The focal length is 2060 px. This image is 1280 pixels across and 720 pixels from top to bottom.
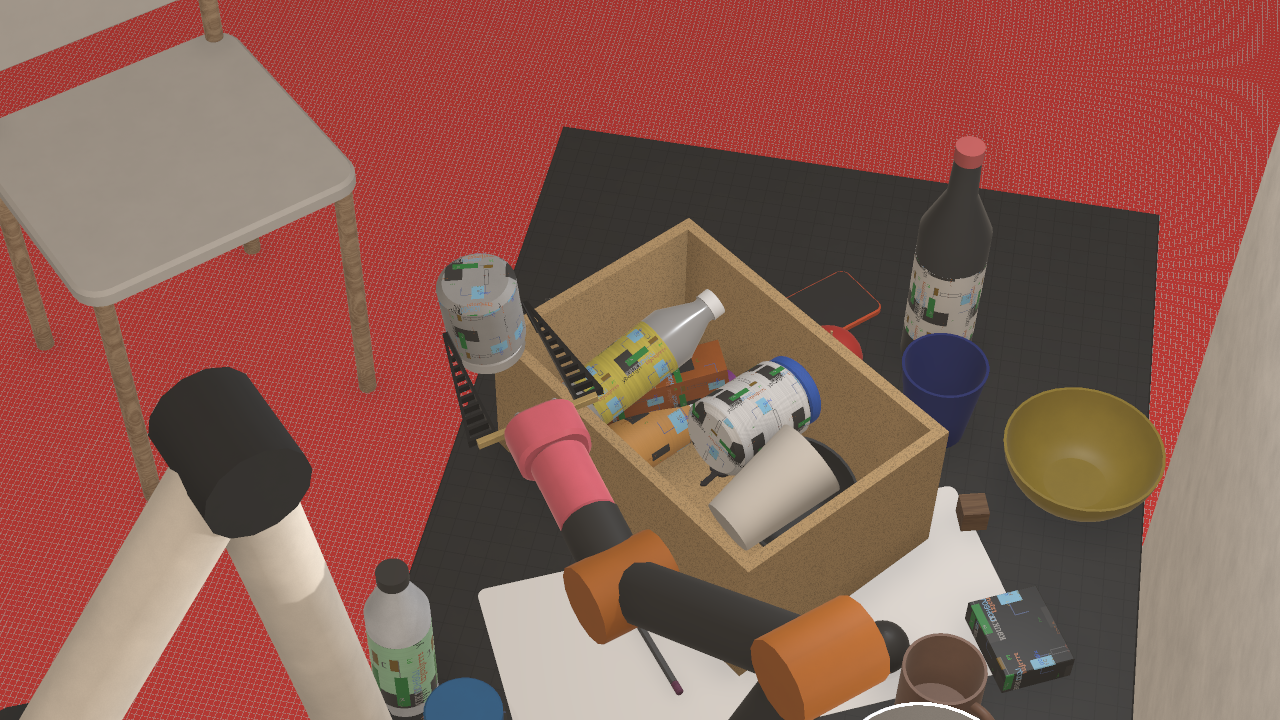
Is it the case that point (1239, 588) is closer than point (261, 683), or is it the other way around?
point (1239, 588)

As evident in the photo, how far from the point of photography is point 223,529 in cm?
131.9

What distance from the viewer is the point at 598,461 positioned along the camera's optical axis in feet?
6.581

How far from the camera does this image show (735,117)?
12.289 feet

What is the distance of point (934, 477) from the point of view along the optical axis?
2.022 meters

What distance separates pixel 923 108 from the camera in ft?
12.366

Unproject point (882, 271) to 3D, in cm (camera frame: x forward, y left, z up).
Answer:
(236.0, -27.7, 10.1)

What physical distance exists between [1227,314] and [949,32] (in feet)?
5.119

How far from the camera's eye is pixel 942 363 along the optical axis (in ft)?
7.168

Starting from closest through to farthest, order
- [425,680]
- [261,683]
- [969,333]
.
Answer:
[425,680] → [969,333] → [261,683]

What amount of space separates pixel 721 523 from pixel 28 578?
4.779 ft

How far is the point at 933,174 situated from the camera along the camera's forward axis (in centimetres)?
365.2

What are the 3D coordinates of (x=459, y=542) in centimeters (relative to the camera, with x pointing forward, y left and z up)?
(209.5, 18.3, -18.5)

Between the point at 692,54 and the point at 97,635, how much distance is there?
8.783 feet

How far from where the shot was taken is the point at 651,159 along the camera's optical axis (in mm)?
2480

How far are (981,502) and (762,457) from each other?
280 millimetres

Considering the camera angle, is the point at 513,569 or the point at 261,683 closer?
the point at 513,569

